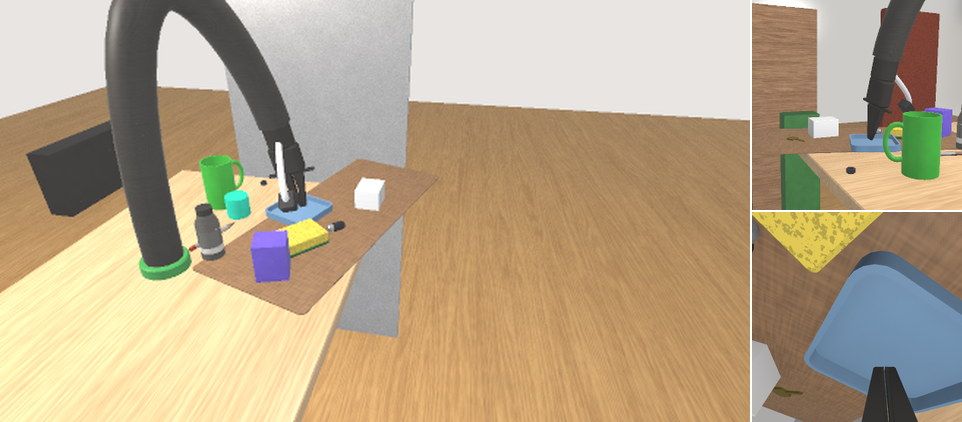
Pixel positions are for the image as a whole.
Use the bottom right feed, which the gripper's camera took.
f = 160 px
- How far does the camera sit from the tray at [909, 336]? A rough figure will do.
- 11 cm
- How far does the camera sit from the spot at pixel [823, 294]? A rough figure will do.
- 11 cm
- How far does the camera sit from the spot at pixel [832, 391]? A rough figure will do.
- 21 cm
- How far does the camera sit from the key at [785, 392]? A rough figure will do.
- 25 cm
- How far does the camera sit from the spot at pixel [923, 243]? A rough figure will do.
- 7 cm
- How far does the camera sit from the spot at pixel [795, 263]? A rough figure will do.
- 10 cm
